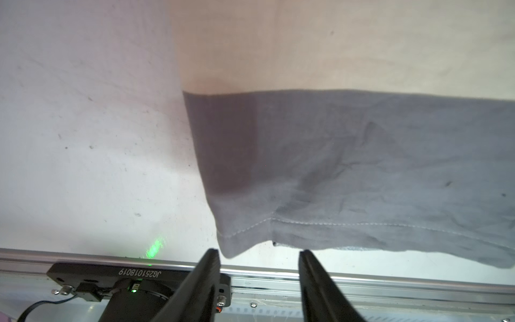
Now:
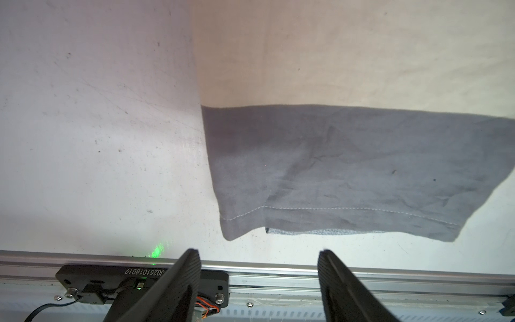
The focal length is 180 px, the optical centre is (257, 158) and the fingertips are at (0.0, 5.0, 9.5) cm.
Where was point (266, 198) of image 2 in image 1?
[274, 209]
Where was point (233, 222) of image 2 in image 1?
[232, 239]
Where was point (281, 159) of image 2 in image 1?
[296, 164]
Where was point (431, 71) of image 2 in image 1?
out of view
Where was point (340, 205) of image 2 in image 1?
[369, 220]
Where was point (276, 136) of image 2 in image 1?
[290, 135]
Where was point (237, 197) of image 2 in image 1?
[238, 211]
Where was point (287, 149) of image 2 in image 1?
[305, 152]
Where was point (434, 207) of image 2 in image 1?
[496, 228]
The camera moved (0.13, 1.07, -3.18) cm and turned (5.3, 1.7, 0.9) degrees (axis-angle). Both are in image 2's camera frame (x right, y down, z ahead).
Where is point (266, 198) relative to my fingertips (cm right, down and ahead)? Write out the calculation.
Match in image 1: (274, 209)
Lens distortion: small
Corrected for the turn = (274, 209) rotated by (-5.3, -1.7, -0.9) degrees = (270, 227)
Shift in y = 227 - 198 = 29 px
Pixels from centre = 227 - 158 = 69 px
Depth = (focal length · move down - pixels from centre · move ahead) / shift = (180 · 1.07 - 69 · (-3.18)) / 29 = (192.6 - (-219.42)) / 29 = 412.02 / 29 = 14.2 cm
Right of the camera ≈ 0.7 cm
Down from the camera ≈ 2.9 cm
Offset = (right, down, depth) - fingertips = (0.7, 2.9, 14.2) - (0.0, 5.0, 9.5) = (0.7, -2.1, 4.7) cm
If I closed now, would that point be between the fingertips? no
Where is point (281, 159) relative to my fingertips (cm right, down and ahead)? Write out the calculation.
Match in image 1: (296, 164)
Lens distortion: small
Corrected for the turn = (296, 164) rotated by (-5.3, -1.7, -0.9) degrees = (291, 180)
Shift in y = 180 - 159 = 21 px
Pixels from centre = 180 - 158 = 22 px
Depth = (focal length · move down - pixels from centre · move ahead) / shift = (180 · 1.07 - 22 · (-3.18)) / 21 = (192.6 - (-69.96)) / 21 = 262.56 / 21 = 12.5 cm
Right of the camera = (x - centre x) · depth / focal length = (281 - 257) · 12.5 / 180 = 1.7 cm
Down from the camera = (y - centre y) · depth / focal length = (159 - 158) · 12.5 / 180 = 0.1 cm
Offset = (right, down, depth) - fingertips = (1.7, 0.1, 12.5) - (0.0, 5.0, 9.5) = (1.7, -4.9, 3.0) cm
If I closed now, would that point be between the fingertips? no
